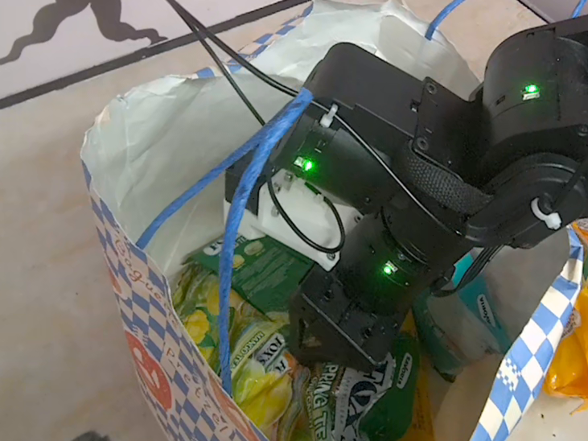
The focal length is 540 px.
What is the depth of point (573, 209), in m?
0.225
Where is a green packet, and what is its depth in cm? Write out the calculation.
Pixel: (352, 410)
Edge pixels: (297, 381), (412, 420)
Size in pixels = √((412 - 297)² + (420 - 381)²) = 121 px
Actual size ≈ 8.3 cm
Distance from the camera = focal length × actual size / size in pixels = 540 × 8.3 / 121 = 37.0 cm
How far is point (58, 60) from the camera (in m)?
0.672
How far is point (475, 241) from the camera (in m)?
0.257
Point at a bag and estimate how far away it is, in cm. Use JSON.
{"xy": [175, 125], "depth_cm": 33.4}
